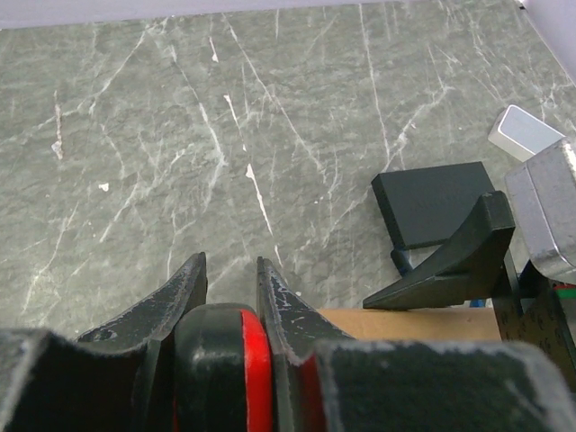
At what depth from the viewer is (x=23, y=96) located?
46.2 centimetres

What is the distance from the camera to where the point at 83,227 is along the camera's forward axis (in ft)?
1.36

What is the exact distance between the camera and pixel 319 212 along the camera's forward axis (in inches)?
19.49

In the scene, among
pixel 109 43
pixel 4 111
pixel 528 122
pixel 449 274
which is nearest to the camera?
pixel 449 274

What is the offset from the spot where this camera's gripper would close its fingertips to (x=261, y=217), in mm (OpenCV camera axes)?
(-13, -17, 326)

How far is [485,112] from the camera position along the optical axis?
636mm

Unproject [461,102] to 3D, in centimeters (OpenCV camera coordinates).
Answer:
(26.8, -17.8, 63.3)

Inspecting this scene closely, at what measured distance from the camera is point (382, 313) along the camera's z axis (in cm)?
27.8

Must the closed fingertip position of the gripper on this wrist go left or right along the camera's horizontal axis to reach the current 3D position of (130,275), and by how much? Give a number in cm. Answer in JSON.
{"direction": "left", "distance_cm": 15.1}

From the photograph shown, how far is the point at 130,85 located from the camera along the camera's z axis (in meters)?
0.51

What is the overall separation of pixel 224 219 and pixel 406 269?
226 mm

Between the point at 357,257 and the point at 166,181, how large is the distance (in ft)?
0.82

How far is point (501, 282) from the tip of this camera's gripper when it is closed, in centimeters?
16.7

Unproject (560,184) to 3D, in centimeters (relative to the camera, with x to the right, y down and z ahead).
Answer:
(8.4, -1.0, 12.9)

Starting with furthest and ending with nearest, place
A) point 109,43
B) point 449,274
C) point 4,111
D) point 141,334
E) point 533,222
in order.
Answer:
point 109,43
point 4,111
point 449,274
point 533,222
point 141,334

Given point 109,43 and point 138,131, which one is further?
point 109,43

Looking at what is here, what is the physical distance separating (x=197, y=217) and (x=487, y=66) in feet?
1.82

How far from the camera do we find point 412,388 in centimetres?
3.3

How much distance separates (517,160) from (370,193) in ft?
0.83

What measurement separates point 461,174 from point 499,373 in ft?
1.81

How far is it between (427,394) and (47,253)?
0.46 m

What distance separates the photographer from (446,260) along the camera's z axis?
0.23 metres

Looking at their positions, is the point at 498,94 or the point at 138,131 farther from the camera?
the point at 498,94

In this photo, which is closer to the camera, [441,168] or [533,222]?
[533,222]

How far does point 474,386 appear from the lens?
34 millimetres

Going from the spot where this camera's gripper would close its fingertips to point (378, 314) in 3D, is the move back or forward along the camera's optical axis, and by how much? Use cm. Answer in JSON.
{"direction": "forward", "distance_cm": 13.0}

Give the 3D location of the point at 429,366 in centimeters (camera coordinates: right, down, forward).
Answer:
(1.2, 1.3, 3.4)
